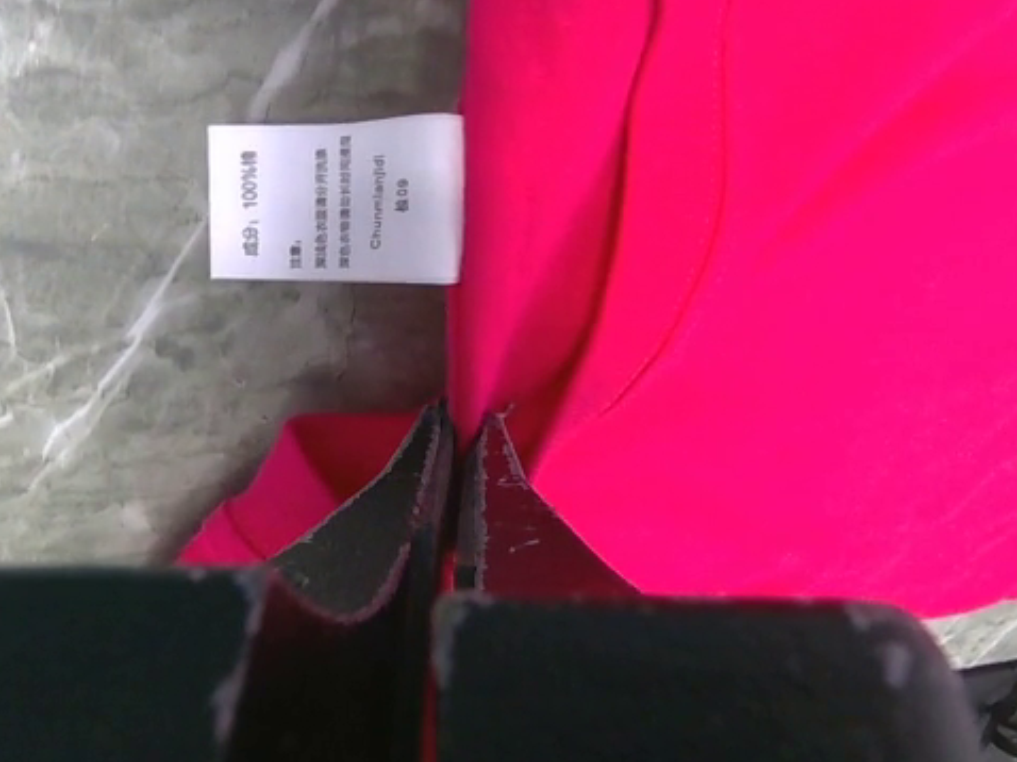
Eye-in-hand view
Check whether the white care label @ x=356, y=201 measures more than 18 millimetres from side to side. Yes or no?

Yes.

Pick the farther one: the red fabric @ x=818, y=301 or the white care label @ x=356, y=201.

The red fabric.

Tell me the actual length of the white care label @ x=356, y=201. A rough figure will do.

44 millimetres.

